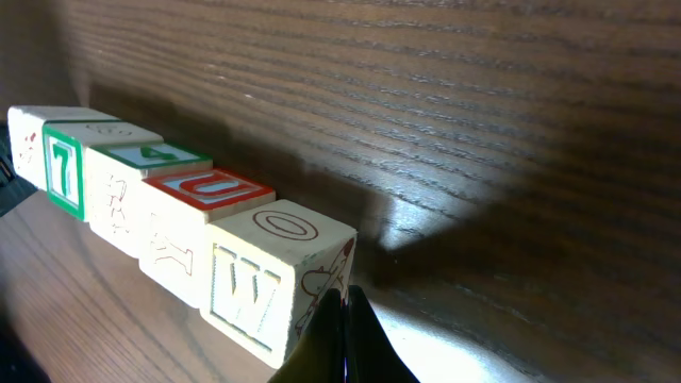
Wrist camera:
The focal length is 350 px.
Let's figure out how wide the cube near 280,249 is. Tell me briefly.
Best guess: 0.032 metres.
